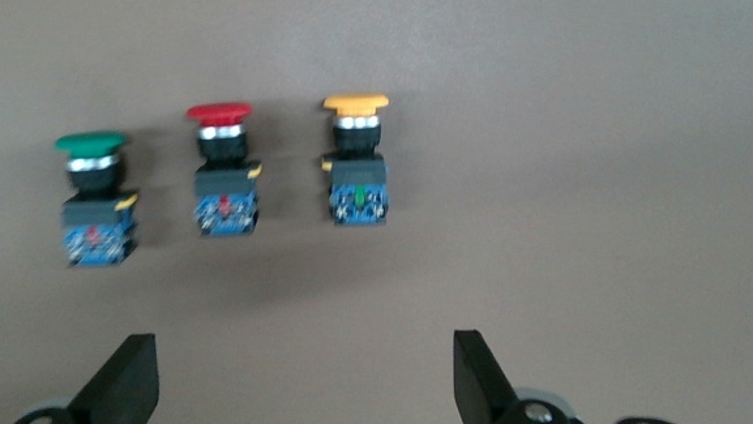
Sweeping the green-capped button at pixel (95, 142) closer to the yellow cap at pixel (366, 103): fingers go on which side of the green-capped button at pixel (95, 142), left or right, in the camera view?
left
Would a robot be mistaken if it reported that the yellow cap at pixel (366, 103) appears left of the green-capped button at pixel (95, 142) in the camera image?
yes
